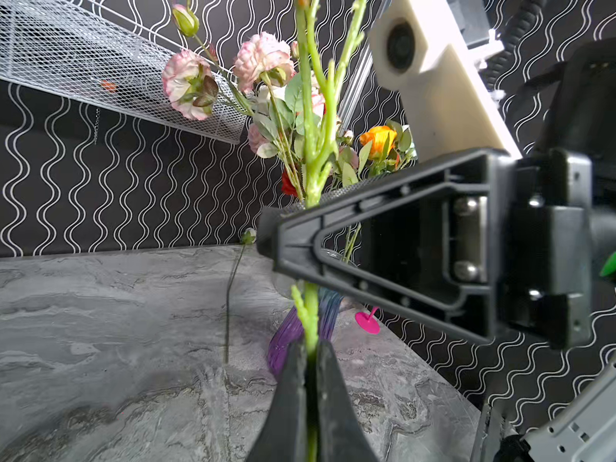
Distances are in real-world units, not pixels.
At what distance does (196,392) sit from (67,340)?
0.653 feet

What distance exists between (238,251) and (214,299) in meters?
0.223

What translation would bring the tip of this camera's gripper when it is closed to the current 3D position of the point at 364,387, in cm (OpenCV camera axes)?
(11.2, 24.9, 44.2)

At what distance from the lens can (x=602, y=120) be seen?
11.9 cm

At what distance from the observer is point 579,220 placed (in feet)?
0.286

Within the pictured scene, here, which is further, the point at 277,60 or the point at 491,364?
the point at 491,364

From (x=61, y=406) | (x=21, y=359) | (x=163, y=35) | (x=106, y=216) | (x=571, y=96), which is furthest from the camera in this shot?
(x=106, y=216)

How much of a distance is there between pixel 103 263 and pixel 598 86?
71.4 centimetres

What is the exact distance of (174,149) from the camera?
603mm

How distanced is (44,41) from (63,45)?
0.061 feet

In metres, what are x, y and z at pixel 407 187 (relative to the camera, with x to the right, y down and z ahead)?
(0.036, -0.015, 0.091)

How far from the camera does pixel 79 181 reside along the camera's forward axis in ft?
1.685

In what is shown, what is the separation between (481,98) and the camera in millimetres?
105

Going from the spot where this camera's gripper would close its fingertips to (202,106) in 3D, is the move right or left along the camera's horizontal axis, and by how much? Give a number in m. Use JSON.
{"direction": "left", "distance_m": 0.141}

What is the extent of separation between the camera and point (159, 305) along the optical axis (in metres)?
0.515

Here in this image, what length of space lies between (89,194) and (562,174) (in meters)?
0.699

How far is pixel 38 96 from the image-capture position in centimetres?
42.4

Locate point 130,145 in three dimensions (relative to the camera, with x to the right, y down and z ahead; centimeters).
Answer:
(-37.0, -16.9, 54.2)

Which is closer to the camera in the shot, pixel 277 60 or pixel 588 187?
pixel 588 187

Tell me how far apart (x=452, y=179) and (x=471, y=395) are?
79.0cm

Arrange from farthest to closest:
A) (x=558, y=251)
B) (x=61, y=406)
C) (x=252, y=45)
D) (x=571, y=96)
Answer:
(x=61, y=406)
(x=252, y=45)
(x=571, y=96)
(x=558, y=251)

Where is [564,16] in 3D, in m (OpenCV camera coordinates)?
(0.535, -0.416, 0.497)

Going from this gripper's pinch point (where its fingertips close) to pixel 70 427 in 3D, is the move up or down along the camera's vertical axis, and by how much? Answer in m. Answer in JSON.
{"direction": "down", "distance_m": 0.167}

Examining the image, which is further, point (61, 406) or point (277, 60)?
point (61, 406)

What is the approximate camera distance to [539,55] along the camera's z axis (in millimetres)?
527

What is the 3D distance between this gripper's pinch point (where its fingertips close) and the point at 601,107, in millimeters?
175

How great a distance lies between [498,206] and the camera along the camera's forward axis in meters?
0.094
